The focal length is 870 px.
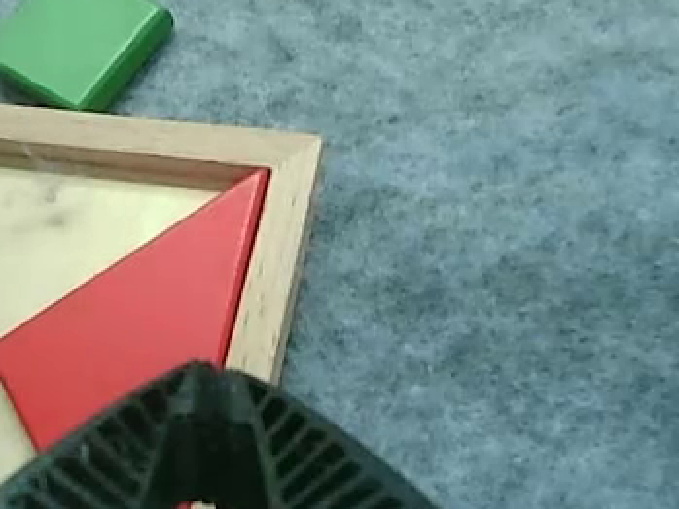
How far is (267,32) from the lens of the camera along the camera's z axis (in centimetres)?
21.1

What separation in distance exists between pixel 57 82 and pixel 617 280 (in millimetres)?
130

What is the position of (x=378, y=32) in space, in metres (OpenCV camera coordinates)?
(0.009, -0.053, 0.208)

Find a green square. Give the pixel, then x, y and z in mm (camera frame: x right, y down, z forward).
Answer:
(80, 33), at (-62, -53, 205)

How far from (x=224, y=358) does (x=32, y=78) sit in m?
0.086

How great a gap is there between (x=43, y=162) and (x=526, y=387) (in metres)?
0.115

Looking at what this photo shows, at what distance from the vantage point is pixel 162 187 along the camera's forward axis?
0.624 ft

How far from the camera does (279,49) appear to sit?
8.21 inches

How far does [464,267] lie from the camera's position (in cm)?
17.9

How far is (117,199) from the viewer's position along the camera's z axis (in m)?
0.190

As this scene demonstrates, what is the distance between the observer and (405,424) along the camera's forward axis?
0.168m

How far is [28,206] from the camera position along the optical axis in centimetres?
19.3

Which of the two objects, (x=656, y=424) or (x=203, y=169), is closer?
(x=656, y=424)

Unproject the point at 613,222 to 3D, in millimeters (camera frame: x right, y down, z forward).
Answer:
(54, -6, 179)

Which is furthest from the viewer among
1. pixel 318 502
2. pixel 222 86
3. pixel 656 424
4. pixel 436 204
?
pixel 222 86

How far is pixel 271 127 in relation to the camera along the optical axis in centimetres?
19.9

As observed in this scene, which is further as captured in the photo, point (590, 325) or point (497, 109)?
point (497, 109)

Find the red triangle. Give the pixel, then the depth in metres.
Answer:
(142, 319), 0.171 metres
